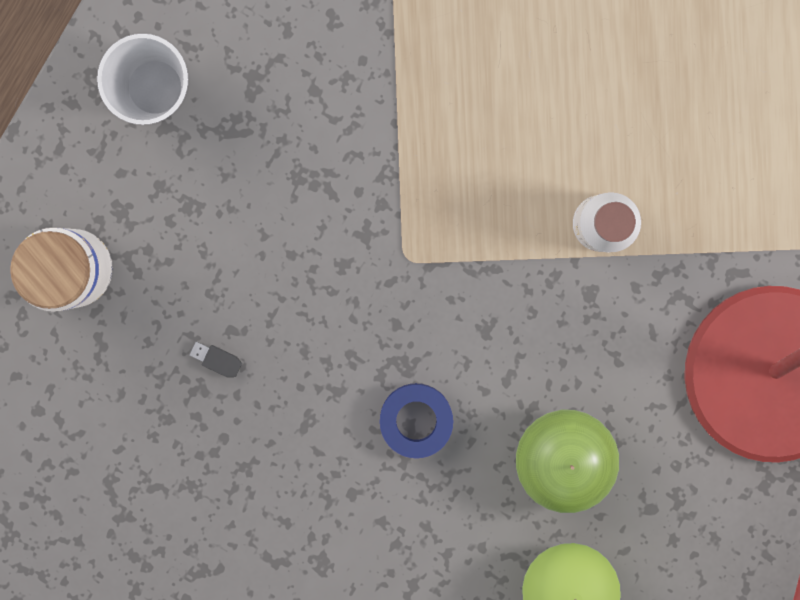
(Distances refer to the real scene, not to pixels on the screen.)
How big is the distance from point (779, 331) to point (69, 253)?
0.55m

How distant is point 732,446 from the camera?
5.181ft

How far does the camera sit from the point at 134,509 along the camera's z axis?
1597mm

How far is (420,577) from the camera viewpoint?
1599mm

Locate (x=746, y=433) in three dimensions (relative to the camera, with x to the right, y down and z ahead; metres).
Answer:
(0.273, 0.105, 1.578)

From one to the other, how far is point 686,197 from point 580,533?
0.28 m

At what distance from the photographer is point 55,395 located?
159.4cm

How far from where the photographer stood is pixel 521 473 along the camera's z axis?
154.5 centimetres

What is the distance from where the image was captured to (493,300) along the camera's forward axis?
62.70 inches

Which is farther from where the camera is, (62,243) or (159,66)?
(159,66)

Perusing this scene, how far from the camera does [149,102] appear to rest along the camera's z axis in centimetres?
158.4

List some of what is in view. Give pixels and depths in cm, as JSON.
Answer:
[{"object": "USB stick", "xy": [217, 359], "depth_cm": 158.4}, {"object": "bottle", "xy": [607, 222], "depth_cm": 148.4}]

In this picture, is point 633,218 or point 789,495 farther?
point 789,495

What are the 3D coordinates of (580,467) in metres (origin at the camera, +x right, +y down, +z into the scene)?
(0.137, 0.127, 1.522)

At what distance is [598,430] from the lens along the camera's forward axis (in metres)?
1.54

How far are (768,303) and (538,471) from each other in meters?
0.23

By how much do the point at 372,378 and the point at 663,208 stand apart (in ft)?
0.88
